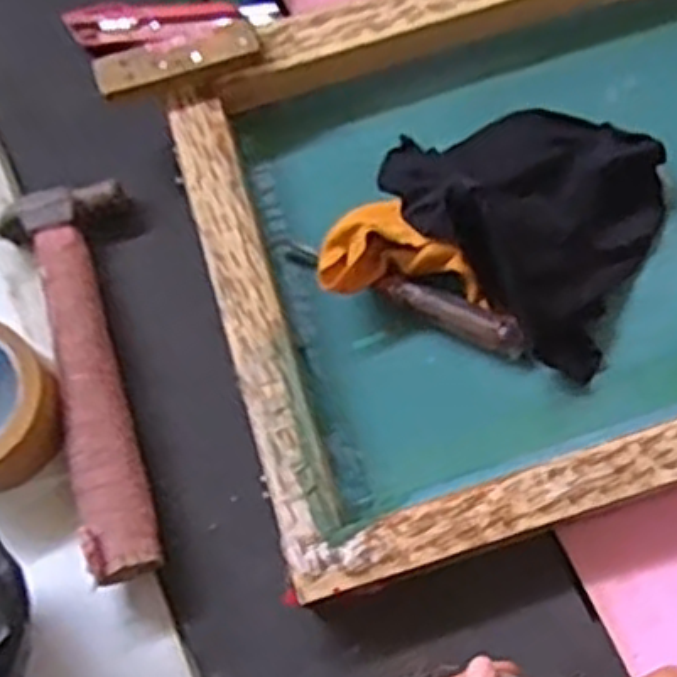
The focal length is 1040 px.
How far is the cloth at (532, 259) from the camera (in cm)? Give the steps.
Opposite edges: (383, 157), (638, 272)
Physical size ≈ 17.7 cm
Size in pixels = √((638 − 383)² + (272 − 157)²) = 280 px
Distance from the camera = focal length × physical size ÷ size in pixels = 1040 × 17.7 ÷ 280 = 65.7 cm
